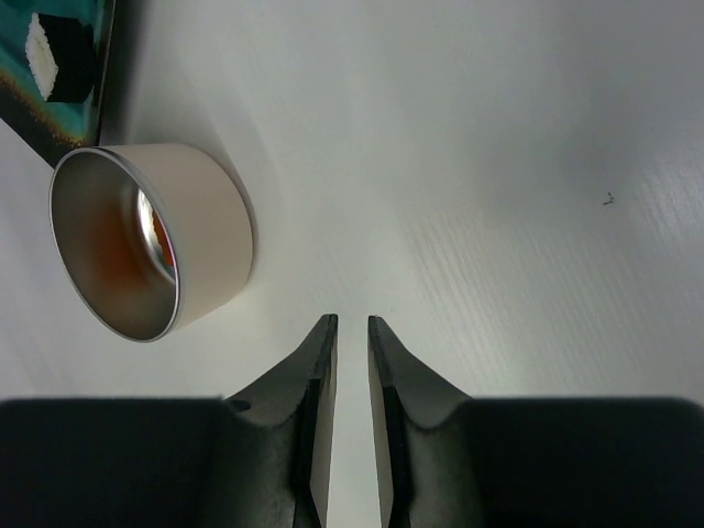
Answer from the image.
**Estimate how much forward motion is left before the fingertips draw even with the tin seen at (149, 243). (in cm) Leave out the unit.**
14.0

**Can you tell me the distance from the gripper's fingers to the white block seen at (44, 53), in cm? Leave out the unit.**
26.7

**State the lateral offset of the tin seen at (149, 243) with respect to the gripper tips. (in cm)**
left: 15.2

